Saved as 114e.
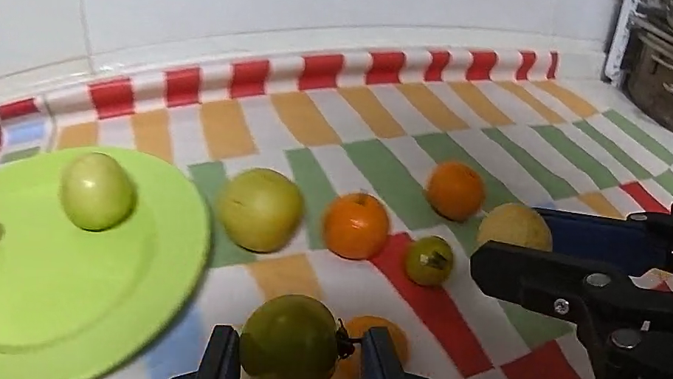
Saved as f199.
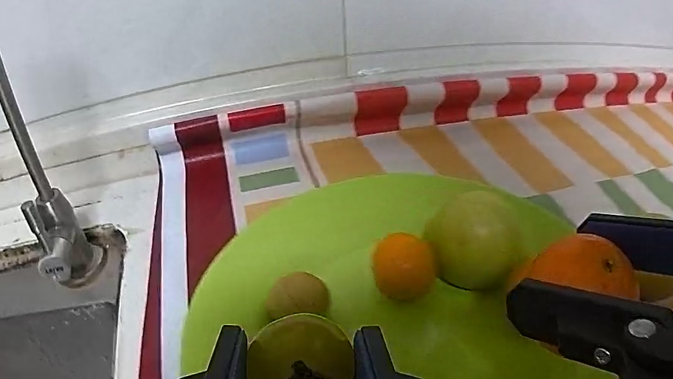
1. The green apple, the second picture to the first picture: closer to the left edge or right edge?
left edge
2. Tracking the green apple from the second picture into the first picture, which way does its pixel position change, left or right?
left
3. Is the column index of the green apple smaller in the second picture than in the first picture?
no
